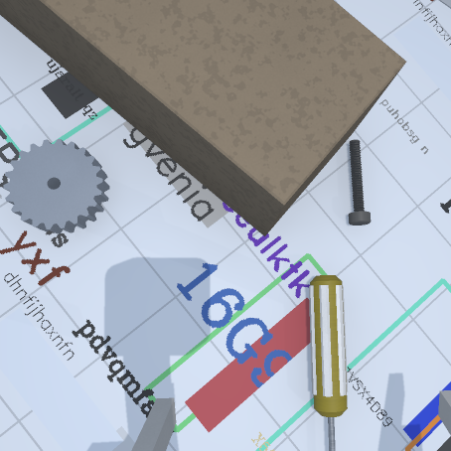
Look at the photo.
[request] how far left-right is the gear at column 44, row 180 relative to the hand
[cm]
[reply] left: 12 cm
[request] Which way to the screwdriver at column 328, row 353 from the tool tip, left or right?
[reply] right
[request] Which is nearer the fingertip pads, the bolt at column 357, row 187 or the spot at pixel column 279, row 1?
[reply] the bolt at column 357, row 187
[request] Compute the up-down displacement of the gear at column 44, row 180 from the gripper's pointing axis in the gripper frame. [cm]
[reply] up: 8 cm
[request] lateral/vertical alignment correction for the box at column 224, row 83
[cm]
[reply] left: 3 cm; up: 12 cm
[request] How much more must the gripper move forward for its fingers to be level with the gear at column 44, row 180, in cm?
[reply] around 5 cm
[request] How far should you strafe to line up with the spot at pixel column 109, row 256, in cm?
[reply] left: 9 cm
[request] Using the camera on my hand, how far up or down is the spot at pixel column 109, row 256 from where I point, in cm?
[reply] up: 5 cm
